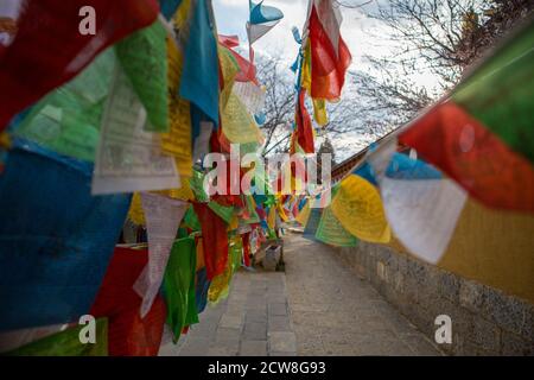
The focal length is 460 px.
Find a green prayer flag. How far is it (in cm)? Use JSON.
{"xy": [72, 112], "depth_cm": 104.9}
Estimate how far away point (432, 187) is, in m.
1.143
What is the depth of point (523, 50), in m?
0.936
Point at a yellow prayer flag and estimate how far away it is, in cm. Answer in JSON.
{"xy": [361, 210], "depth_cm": 156.2}
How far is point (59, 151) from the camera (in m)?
1.065
